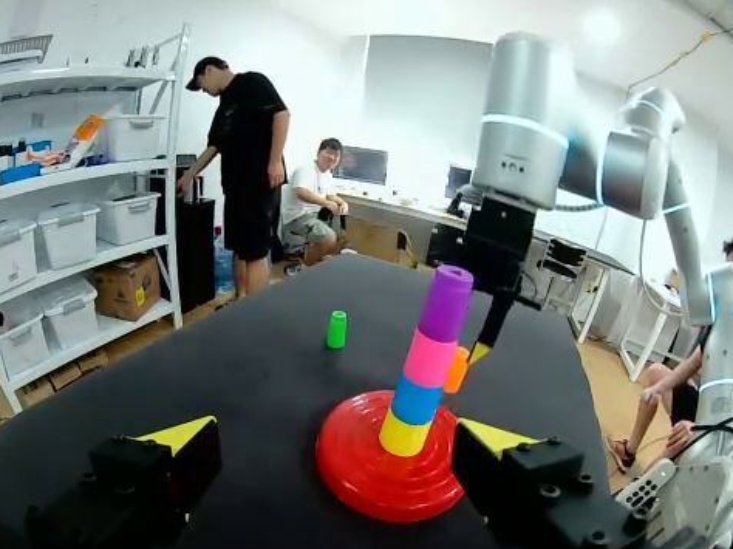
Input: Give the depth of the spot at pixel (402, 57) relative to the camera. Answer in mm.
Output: 2963 millimetres.
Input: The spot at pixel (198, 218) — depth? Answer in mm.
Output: 1763 millimetres.
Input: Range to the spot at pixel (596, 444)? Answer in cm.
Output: 34.2 centimetres.
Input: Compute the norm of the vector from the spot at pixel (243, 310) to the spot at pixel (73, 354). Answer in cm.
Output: 124.2 centimetres.
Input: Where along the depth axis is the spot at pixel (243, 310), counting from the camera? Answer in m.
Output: 0.560 metres.
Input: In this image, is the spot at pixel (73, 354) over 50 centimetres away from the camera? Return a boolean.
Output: True
